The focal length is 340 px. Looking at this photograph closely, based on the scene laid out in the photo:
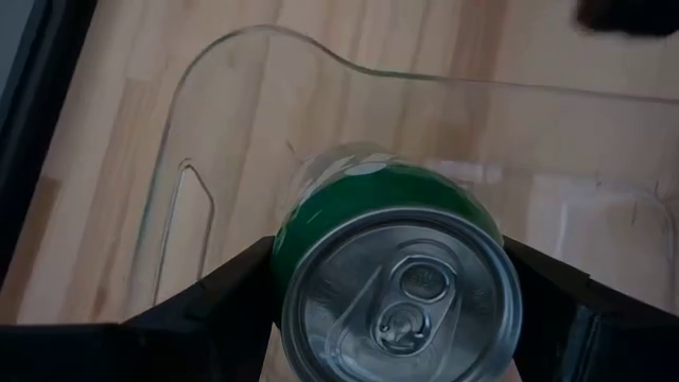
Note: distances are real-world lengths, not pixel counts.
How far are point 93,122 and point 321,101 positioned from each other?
0.15 meters

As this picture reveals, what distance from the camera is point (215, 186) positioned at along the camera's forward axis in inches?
8.49

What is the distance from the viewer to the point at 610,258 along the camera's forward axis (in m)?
0.20

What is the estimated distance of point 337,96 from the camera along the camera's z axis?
0.719 feet

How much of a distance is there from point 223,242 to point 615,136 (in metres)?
0.25

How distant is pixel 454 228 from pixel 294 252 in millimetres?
36

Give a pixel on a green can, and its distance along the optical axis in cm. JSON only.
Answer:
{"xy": [398, 270], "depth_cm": 7.5}

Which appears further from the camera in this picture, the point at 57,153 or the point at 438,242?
the point at 57,153

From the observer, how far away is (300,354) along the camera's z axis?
0.07 metres

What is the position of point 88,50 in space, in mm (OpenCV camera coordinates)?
(-175, -100, 235)

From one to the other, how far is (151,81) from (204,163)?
7.0cm

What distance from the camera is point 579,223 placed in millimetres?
199

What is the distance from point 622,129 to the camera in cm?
20.5

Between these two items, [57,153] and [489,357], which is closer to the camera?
[489,357]

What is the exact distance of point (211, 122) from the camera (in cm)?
22.2

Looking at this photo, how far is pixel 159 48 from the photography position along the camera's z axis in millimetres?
232

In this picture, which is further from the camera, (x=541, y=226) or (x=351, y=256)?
(x=541, y=226)

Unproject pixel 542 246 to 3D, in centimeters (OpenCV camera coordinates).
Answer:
(11.7, 3.0, 19.9)
